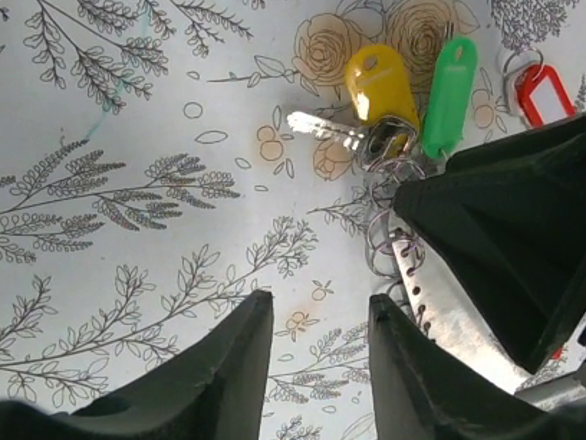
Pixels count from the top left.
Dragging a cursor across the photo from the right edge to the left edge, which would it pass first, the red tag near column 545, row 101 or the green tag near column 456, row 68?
the red tag

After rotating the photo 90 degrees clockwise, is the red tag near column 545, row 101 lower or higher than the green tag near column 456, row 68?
lower

